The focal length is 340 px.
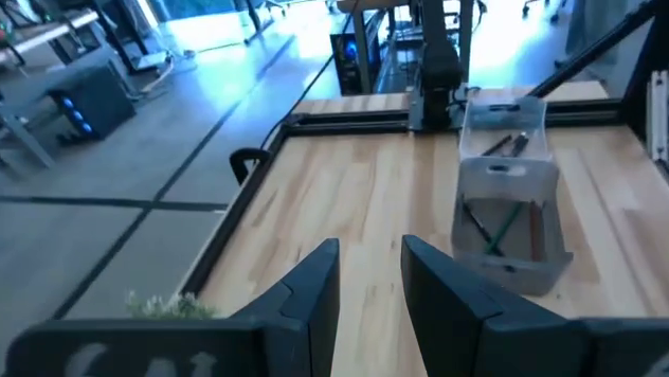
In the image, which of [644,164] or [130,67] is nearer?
[644,164]

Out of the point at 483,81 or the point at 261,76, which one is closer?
the point at 483,81

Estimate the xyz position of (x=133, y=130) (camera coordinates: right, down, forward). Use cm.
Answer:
(-180.1, -51.8, 308.1)

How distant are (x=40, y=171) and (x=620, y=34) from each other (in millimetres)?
3690

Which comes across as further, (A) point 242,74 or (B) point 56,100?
(A) point 242,74

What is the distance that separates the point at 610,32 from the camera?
57.2 centimetres

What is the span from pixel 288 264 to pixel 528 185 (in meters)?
0.401

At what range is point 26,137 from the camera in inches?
107.05

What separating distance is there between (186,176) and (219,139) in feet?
1.435

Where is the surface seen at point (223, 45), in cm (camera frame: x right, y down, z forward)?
(-139.4, -181.0, 434.2)

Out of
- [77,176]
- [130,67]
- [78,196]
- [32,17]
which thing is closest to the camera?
[78,196]

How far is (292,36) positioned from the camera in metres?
4.230

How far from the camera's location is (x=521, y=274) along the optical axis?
0.403 metres

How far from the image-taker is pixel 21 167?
293.7cm

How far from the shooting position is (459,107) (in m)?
0.765

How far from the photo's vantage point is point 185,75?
12.859 feet

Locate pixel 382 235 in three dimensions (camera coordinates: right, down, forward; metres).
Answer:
(0.081, 0.079, 0.572)

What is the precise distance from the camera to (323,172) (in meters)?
0.733

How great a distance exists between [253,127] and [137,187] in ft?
3.040

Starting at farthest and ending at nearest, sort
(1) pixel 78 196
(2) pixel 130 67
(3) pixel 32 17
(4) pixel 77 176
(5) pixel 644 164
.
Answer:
(2) pixel 130 67 → (3) pixel 32 17 → (4) pixel 77 176 → (1) pixel 78 196 → (5) pixel 644 164

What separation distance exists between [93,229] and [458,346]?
2.561 meters

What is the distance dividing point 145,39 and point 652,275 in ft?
17.740

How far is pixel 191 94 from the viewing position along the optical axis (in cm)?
344.6
